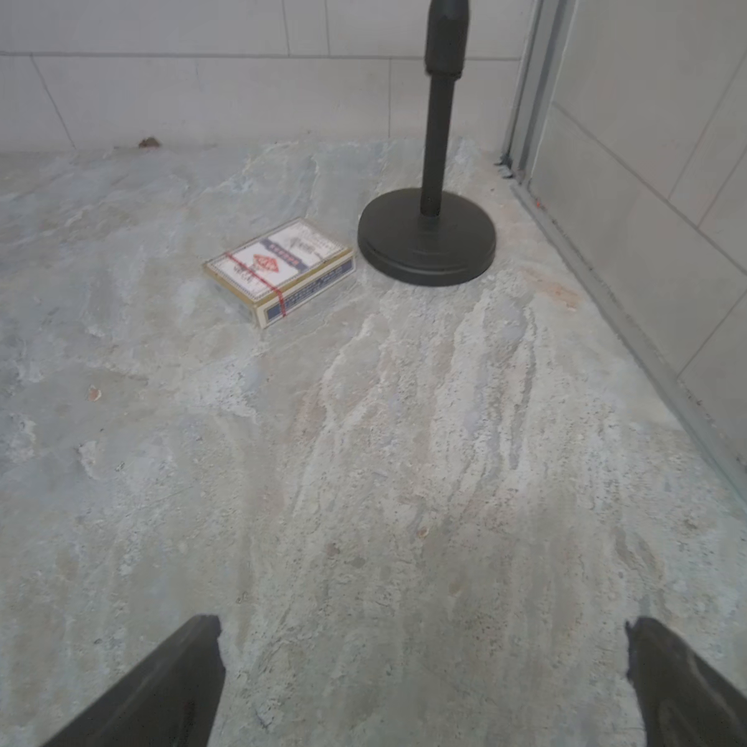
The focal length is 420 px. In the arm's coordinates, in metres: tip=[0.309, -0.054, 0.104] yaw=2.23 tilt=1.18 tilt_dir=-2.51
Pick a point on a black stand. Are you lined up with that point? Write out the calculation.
Black stand: pixel (426, 243)
Spot straight below the gripper: (406, 699)
Offset right in the picture ≈ 0.007 m
Offset up in the picture ≈ 0.282 m
Picture right, in the arm's axes = (cos(yaw), sin(yaw)) = (cos(2.23), sin(2.23)) = (-0.612, 0.790)
Picture up, in the arm's axes = (-sin(yaw), cos(yaw)) = (-0.790, -0.612)
Move = offset right × picture right + offset up × picture up = 0.007 × (-0.612, 0.790) + 0.282 × (-0.790, -0.612) = (-0.227, -0.167) m
Goal = tip + move = (0.309, -0.054) + (-0.227, -0.167) = (0.082, -0.221) m
Distance to move = √((-0.227)² + (-0.167)²) = 0.282 m
Lined up (within 0.02 m)? 0.282 ≥ 0.02, so no
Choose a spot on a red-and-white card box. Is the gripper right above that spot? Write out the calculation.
Red-and-white card box: pixel (279, 267)
Spot straight below the gripper: (406, 699)
Offset right in the picture ≈ -0.098 m
Offset up in the picture ≈ 0.236 m
Picture right, in the arm's axes = (cos(yaw), sin(yaw)) = (cos(2.23), sin(2.23)) = (-0.612, 0.790)
Picture up, in the arm's axes = (-sin(yaw), cos(yaw)) = (-0.790, -0.612)
Move = offset right × picture right + offset up × picture up = -0.098 × (-0.612, 0.790) + 0.236 × (-0.790, -0.612) = (-0.126, -0.222) m
Goal = tip + move = (0.309, -0.054) + (-0.126, -0.222) = (0.183, -0.276) m
Distance to move = √((-0.126)² + (-0.222)²) = 0.255 m
Lined up (within 0.02 m)? 0.255 ≥ 0.02, so no
